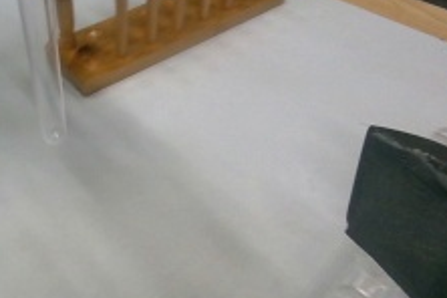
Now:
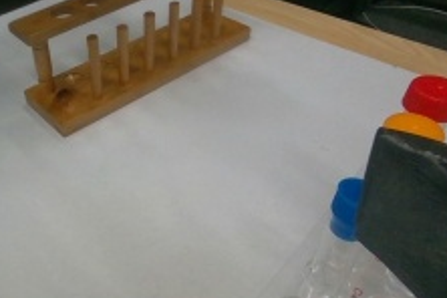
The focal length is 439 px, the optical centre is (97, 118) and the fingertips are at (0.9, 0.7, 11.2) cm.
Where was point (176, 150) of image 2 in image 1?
[204, 116]
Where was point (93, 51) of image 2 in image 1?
[121, 5]
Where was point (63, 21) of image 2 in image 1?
out of view
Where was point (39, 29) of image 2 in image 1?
out of view
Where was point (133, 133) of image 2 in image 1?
[159, 97]
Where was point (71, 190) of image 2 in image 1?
[92, 153]
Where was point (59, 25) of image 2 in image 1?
out of view
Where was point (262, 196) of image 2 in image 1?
[297, 171]
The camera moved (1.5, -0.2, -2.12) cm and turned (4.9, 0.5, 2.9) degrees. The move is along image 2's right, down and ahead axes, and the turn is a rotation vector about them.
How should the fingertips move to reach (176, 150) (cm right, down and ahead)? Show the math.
In image 1: (204, 116)
Lens distortion: small
Corrected for the turn = (204, 116) rotated by (-4.9, -0.5, -2.9) degrees = (201, 148)
Parallax in x = 201 - 176 = 25 px
Pixels from centre = 201 - 97 = 104 px
Depth = (focal length * move right - pixels from centre * move ahead) / parallax = (439 * 1.5 - 104 * (-2.12)) / 25 = (658.5 - (-220.48)) / 25 = 878.98 / 25 = 35.2 cm
Right of the camera = (x - centre x) * depth / focal length = (176 - 97) * 35.2 / 439 = 6.3 cm
Down from the camera = (y - centre y) * depth / focal length = (150 - 118) * 35.2 / 439 = 2.6 cm
From the fingertips = (right, down, depth) - fingertips = (6.3, 2.6, 35.2) - (0.9, 0.7, 11.2) = (5.4, 1.9, 24.0) cm
Would closing now pinch that exact spot? no
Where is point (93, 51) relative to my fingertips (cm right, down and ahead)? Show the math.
In image 1: (121, 5)
Lens distortion: small
Corrected for the turn = (121, 5) rotated by (-4.9, -0.5, -2.9) degrees = (112, 43)
Parallax in x = 112 - 93 = 19 px
Pixels from centre = 112 - 97 = 15 px
Depth = (focal length * move right - pixels from centre * move ahead) / parallax = (439 * 1.5 - 15 * (-2.12)) / 19 = (658.5 - (-31.8)) / 19 = 690.3 / 19 = 36.3 cm
Right of the camera = (x - centre x) * depth / focal length = (93 - 97) * 36.3 / 439 = -0.3 cm
Down from the camera = (y - centre y) * depth / focal length = (51 - 118) * 36.3 / 439 = -5.5 cm
From the fingertips = (right, down, depth) - fingertips = (-0.3, -5.5, 36.3) - (0.9, 0.7, 11.2) = (-1.2, -6.2, 25.1) cm
Would closing now pinch that exact spot? no
